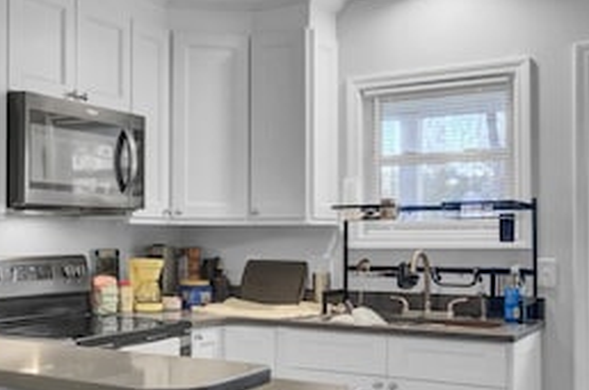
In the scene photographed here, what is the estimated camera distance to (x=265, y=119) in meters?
4.18

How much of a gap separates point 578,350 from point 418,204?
1.00m

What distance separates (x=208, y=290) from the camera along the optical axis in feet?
14.2

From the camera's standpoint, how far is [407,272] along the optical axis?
4000 millimetres

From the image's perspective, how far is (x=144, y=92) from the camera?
392 cm

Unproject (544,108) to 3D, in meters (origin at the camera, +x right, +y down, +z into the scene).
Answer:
(1.14, -0.40, 3.99)

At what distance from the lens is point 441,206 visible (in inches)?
158

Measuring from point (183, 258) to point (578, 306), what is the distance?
2.00m

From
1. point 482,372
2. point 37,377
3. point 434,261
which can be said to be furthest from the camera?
point 434,261

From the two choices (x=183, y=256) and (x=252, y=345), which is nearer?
(x=252, y=345)

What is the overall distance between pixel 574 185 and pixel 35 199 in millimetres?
2385

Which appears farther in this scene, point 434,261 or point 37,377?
point 434,261

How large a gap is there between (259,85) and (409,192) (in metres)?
0.94

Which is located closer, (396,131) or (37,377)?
(37,377)

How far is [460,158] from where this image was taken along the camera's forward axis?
4.18 m

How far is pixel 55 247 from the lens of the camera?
3747mm

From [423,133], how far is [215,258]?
130 centimetres

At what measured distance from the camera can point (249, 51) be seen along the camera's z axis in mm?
4243

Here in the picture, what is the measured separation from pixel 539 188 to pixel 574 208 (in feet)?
0.58

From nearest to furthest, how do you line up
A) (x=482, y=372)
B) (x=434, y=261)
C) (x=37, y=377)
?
(x=37, y=377)
(x=482, y=372)
(x=434, y=261)

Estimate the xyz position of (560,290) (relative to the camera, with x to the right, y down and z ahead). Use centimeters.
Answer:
(119, 44, 390)

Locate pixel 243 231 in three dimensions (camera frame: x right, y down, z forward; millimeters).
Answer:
(-292, 203, 4516)

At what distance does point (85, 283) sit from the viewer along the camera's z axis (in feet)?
12.8
